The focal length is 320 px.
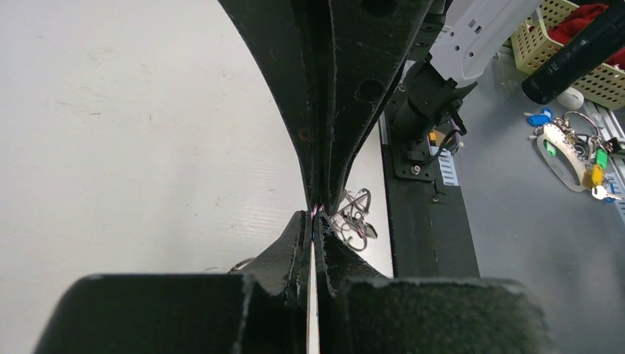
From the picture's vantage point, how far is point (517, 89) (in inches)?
26.55

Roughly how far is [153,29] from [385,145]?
1.381 ft

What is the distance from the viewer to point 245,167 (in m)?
0.444

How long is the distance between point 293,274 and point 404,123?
0.465 metres

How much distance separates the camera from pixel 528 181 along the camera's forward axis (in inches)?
22.07

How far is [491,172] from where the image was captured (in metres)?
0.549

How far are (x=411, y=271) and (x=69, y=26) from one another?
618mm

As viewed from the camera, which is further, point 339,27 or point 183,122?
point 183,122

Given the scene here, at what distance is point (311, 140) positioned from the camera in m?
0.124

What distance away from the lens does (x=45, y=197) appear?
0.367 meters

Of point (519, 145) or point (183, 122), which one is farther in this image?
point (519, 145)

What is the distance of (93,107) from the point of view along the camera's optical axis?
43.1 cm

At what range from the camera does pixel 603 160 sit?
62.8 centimetres

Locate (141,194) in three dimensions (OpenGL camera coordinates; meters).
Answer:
(-0.217, -0.018, -0.394)

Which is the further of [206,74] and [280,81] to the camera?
[206,74]

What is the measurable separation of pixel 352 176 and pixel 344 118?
1.207 ft

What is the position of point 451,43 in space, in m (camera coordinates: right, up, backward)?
(0.168, 0.169, -0.395)

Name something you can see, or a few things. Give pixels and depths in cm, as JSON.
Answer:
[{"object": "yellow basket", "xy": [542, 50], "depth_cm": 65.7}, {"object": "keys", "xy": [355, 220], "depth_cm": 44.4}]
